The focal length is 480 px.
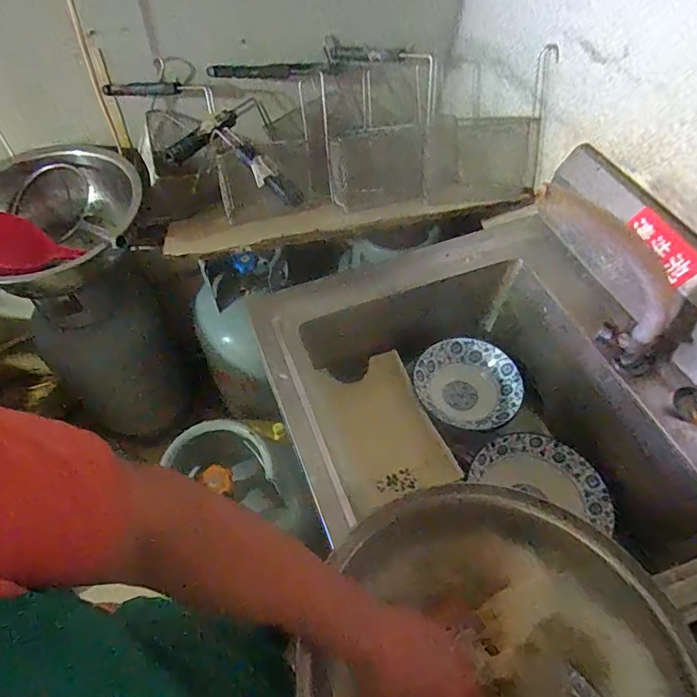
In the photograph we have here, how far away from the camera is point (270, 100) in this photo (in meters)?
1.003

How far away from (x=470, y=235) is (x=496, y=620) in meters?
0.644

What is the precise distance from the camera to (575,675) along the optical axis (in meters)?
0.496

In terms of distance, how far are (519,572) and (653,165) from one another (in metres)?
0.611

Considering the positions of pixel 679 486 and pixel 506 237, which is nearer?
pixel 679 486

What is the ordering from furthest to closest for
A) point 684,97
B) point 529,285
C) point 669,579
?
point 529,285, point 684,97, point 669,579

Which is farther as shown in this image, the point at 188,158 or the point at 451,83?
the point at 451,83

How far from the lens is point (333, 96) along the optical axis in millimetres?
1064

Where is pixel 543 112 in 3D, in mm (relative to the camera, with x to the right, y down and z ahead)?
(335, -414, 905)

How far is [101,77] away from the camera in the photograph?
973mm

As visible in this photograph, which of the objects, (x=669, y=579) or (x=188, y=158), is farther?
(x=188, y=158)

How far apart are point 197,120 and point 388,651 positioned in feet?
3.452

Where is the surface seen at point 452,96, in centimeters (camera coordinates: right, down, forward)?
(21.7, -54.8, 109.8)

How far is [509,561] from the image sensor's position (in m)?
0.524

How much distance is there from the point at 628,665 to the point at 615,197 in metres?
0.638

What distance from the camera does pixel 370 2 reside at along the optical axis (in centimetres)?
102.7

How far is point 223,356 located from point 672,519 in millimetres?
911

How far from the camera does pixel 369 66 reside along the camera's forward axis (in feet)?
3.339

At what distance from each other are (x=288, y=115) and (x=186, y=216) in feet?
1.034

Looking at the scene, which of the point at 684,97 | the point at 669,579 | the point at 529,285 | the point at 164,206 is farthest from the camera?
the point at 164,206

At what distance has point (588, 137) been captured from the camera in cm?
84.0

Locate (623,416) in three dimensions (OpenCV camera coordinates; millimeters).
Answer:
(416, 106, 786)
